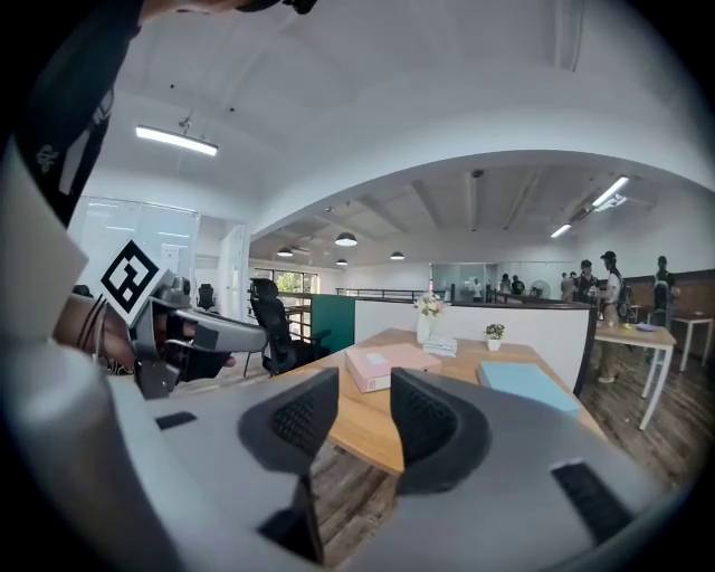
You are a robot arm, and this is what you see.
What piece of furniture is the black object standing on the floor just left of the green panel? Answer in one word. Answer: Chair
Please estimate how far point (413, 234) lies from the pink file box seen at (391, 362). Reply in plain English. Answer: Estimated: 6.37 m.
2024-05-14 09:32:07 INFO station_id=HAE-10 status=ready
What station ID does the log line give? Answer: HAE-10
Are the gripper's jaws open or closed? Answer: They are open.
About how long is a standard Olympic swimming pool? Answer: A standard Olympic swimming pool is 50 metres long.
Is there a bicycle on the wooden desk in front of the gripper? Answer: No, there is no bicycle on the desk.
Which is closest to the camera between point (274, 136) and point (268, 257)? Reply in plain English. Answer: Point (274, 136).
How do the pink file box seen at (391, 362) and point (495, 239) compare, which is closer to the camera? Reply in plain English. Answer: The closer one is the pink file box seen at (391, 362).
